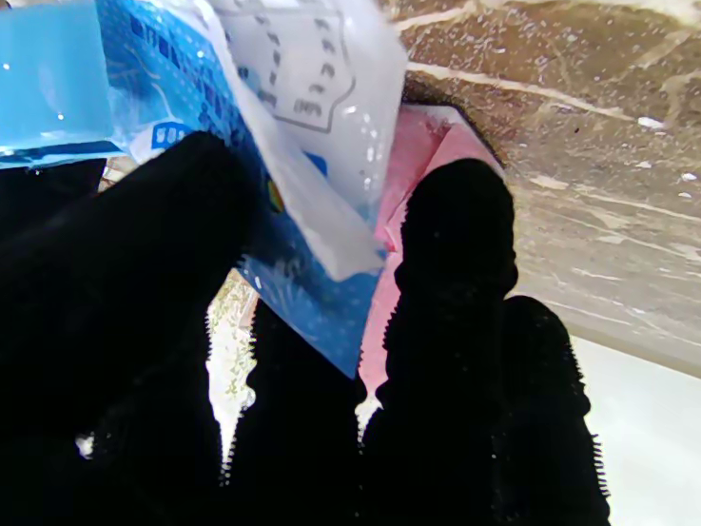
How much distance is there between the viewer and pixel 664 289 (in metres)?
0.307

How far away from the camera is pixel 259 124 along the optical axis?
88mm

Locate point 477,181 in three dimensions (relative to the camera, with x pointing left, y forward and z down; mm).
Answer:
(-22, 99, -15)

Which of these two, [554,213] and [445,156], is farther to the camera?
[554,213]

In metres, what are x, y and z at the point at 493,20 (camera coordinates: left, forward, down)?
(-0.035, 0.138, -0.061)

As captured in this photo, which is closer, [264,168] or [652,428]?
[264,168]

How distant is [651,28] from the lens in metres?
0.123

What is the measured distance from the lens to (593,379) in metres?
0.582

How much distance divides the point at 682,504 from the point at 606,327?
0.193 metres

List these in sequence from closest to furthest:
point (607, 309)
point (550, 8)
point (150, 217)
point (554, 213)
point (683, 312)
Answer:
point (150, 217) < point (550, 8) < point (554, 213) < point (683, 312) < point (607, 309)

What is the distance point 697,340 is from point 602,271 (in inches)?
4.87

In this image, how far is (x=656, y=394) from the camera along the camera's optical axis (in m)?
0.557

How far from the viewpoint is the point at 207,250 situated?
8.1cm

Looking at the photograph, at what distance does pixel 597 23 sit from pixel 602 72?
0.019 m

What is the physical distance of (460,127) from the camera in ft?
0.630

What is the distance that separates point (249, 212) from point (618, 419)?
0.572m

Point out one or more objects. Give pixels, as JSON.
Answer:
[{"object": "pouch", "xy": [274, 79]}, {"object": "clip", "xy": [17, 85]}]

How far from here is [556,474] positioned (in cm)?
10.6
